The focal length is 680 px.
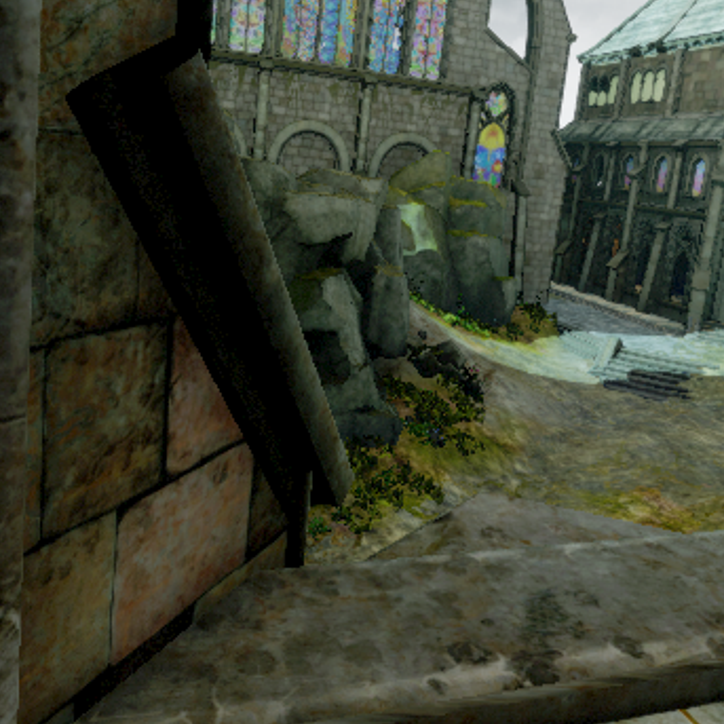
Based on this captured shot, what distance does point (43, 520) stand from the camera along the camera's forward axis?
1.52 m

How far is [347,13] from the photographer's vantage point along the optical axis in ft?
163

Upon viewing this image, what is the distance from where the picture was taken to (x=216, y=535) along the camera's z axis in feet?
7.13

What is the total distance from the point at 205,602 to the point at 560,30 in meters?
36.8

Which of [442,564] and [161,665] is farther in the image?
[442,564]

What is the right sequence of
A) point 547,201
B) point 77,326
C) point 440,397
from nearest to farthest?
point 77,326, point 440,397, point 547,201

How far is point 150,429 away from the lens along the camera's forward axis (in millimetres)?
1768

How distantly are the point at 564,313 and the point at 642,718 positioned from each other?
113 feet

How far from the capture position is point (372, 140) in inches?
1232

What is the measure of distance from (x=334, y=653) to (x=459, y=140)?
3318cm

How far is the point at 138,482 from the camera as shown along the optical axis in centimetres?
178

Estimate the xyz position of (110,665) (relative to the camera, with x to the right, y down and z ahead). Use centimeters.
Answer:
(-65, 77, 186)

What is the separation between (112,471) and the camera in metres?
1.68

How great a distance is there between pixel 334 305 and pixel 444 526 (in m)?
14.9

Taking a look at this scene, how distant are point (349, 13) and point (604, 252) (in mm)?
24959

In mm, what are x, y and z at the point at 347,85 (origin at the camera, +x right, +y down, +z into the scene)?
(-698, -12954, 30100)

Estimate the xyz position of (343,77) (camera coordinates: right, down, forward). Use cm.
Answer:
(-89, -1326, 2985)

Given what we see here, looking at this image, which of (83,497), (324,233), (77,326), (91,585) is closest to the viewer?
(77,326)

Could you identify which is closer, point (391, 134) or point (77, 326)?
point (77, 326)

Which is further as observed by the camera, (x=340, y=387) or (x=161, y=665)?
(x=340, y=387)

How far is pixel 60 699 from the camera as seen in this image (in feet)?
5.64

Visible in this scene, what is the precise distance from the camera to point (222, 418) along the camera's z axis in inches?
80.7

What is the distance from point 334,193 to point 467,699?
18263mm
